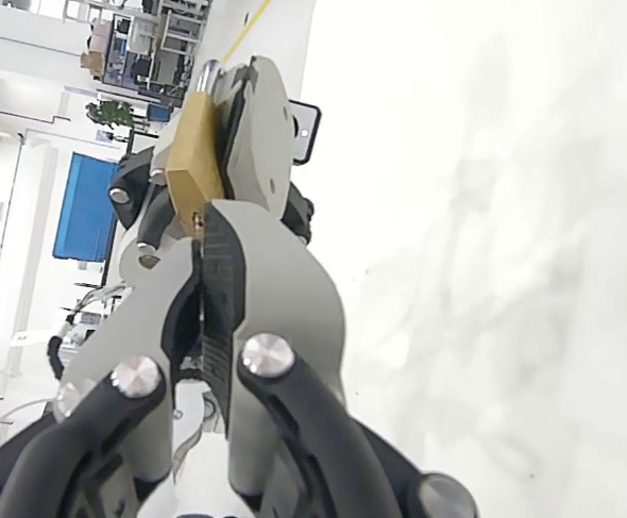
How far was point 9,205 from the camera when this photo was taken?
5.831 metres

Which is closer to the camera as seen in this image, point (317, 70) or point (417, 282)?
point (417, 282)

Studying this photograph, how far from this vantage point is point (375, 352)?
1.386ft

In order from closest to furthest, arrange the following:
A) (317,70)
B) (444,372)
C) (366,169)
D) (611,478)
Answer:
(611,478) < (444,372) < (366,169) < (317,70)

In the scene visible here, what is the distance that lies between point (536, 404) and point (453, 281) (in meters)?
0.091

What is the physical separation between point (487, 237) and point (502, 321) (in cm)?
5.0

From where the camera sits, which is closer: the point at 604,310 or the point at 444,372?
the point at 604,310

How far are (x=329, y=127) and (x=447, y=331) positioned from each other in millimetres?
280

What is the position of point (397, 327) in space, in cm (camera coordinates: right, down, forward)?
(6.3, 4.8, 40.0)

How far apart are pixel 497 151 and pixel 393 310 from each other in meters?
0.136

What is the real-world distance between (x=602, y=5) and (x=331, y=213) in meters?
0.290

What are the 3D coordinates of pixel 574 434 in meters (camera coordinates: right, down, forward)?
(0.117, 0.078, 0.263)

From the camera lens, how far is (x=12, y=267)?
594.1 centimetres

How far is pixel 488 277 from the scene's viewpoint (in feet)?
1.062

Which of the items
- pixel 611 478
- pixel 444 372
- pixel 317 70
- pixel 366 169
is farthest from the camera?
pixel 317 70

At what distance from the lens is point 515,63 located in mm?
323

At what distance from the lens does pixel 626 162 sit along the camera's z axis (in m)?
0.256

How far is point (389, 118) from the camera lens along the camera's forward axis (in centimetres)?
44.5

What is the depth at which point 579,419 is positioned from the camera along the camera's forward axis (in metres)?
0.262

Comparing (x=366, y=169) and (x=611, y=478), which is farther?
(x=366, y=169)

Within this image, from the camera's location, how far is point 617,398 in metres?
0.247

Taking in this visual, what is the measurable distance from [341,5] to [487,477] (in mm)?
475

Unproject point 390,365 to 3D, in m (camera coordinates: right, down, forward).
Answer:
(0.058, 0.076, 0.402)
